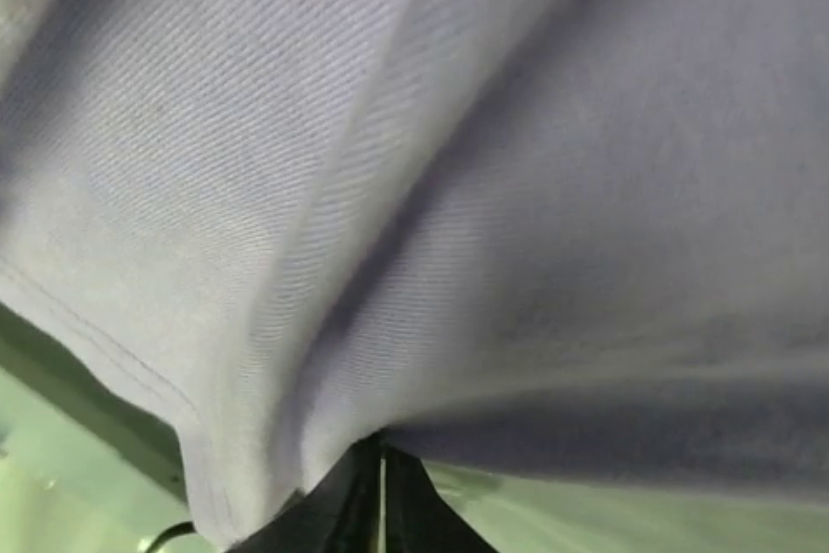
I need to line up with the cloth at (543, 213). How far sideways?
Roughly 2.1 centimeters to the right for the cloth at (543, 213).

